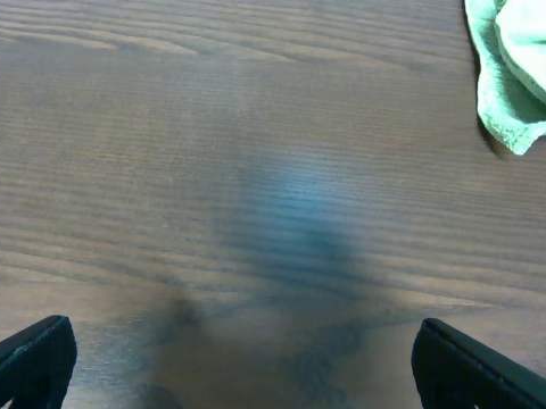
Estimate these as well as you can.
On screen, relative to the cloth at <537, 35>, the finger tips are lower.
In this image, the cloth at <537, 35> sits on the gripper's right.
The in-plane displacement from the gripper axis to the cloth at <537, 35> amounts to 24.3 centimeters right and 6.5 centimeters up.
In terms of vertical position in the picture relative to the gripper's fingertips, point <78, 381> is further down.
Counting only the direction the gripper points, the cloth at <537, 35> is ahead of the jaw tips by 26.0 centimeters.
